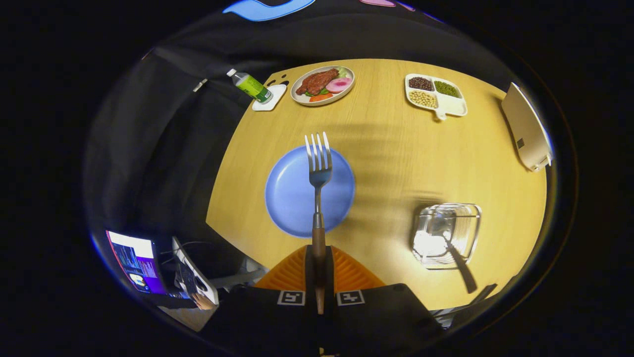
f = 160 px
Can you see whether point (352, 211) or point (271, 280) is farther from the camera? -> Point (352, 211).
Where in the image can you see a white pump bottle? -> Not in view.
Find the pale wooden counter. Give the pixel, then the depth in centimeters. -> (387, 158), 29.2cm
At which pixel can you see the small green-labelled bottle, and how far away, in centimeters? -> (250, 85), 39.2cm
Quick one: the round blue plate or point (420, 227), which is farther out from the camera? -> The round blue plate.
